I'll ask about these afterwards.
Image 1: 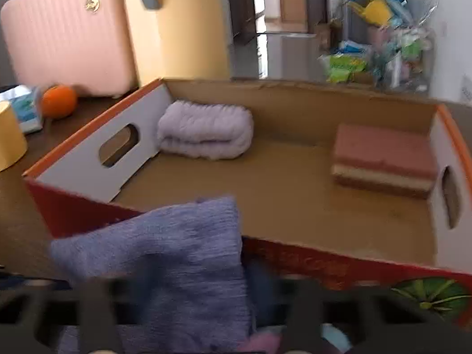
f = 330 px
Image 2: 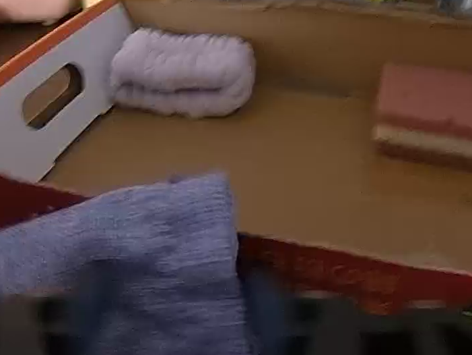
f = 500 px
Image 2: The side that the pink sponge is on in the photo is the right.
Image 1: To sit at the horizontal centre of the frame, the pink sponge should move left.
